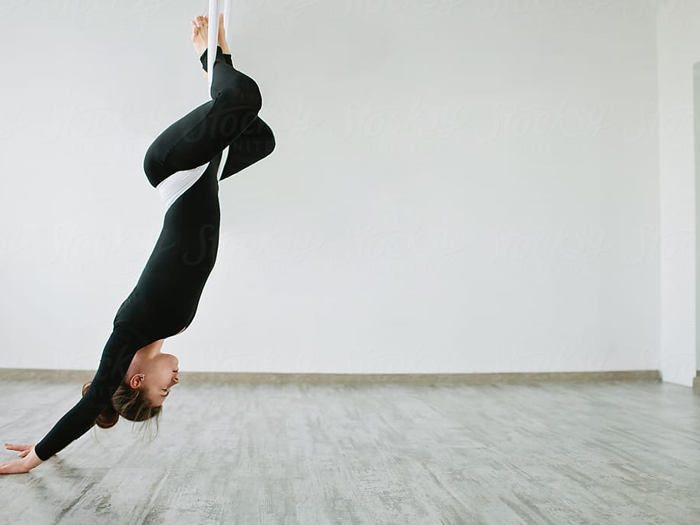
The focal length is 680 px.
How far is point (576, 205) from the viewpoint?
546 cm

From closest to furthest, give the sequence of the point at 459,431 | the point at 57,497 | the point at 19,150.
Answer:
1. the point at 57,497
2. the point at 459,431
3. the point at 19,150

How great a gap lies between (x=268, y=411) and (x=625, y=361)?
122 inches

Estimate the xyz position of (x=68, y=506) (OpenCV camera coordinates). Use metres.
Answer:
(-0.92, 0.80, 2.22)

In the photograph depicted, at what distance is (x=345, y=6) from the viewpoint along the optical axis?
5.33 m

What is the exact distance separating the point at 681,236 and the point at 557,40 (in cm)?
184

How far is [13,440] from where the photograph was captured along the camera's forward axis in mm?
3181

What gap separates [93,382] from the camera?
2.37 meters

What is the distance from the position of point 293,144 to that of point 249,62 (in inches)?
28.7

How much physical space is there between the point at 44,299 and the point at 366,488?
3.56m

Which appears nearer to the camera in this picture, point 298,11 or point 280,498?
point 280,498

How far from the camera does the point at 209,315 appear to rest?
5128mm

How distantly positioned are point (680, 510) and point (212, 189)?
80.5 inches

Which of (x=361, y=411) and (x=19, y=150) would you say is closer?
(x=361, y=411)

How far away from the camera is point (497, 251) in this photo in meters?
5.38

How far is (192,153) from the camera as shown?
249cm

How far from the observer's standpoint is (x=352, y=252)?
526 centimetres

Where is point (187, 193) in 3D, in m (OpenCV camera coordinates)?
(-0.64, -0.27, 2.65)

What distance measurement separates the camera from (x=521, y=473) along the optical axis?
2682 mm

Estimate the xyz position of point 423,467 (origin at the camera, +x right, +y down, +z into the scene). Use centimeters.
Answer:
(30, 84, 279)

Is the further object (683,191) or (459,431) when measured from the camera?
(683,191)

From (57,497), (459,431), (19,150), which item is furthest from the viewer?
(19,150)

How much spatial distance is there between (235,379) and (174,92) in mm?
2250
